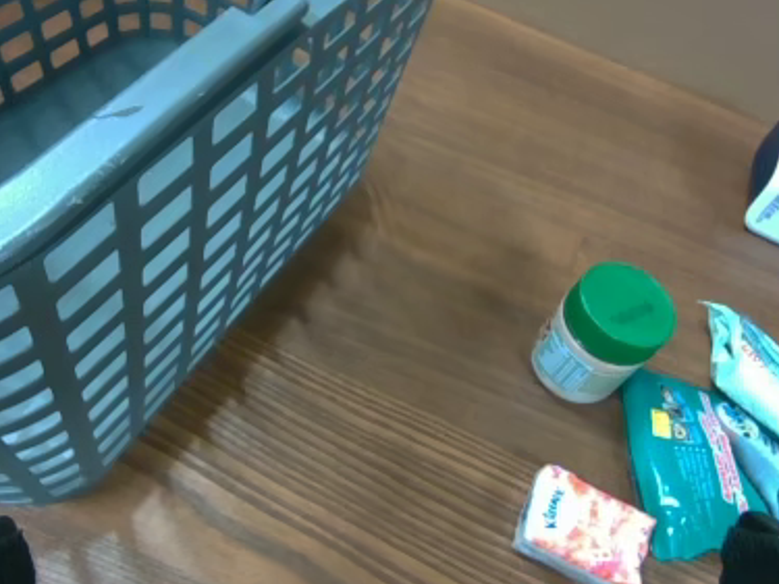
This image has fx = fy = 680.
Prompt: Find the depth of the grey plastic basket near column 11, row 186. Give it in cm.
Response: approx. 14.4 cm

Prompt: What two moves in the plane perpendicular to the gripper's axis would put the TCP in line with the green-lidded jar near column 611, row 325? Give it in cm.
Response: right by 14.2 cm, then down by 11.5 cm

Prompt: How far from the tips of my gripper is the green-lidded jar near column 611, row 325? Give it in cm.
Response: approx. 34.7 cm

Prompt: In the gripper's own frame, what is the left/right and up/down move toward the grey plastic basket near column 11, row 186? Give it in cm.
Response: left by 7.8 cm, then up by 3.3 cm

